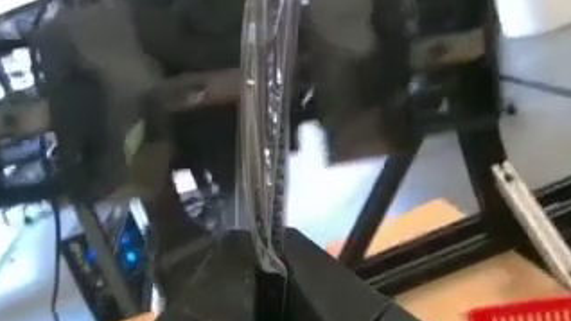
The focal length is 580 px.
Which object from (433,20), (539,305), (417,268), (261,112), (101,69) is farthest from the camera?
(417,268)

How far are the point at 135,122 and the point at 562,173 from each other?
2654 millimetres

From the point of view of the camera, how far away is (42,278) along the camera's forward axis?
3.427 m

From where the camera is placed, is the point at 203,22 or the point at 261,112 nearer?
the point at 261,112

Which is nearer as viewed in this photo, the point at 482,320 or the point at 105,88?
the point at 105,88

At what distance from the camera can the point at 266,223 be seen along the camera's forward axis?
97 mm

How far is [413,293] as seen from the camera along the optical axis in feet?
2.268

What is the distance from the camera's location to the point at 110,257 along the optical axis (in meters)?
2.001

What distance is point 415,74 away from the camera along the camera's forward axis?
19.8 cm

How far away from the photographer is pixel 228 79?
0.647 ft

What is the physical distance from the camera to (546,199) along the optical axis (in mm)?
738

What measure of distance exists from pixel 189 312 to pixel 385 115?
0.439ft

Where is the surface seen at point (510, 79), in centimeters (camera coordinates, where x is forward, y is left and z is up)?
(380.6, -138.9, 50.6)

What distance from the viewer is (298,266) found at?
0.288ft

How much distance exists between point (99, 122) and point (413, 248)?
0.617m

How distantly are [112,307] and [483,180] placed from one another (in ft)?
6.465

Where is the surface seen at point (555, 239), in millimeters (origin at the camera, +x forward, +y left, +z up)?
(634, -275, -81)
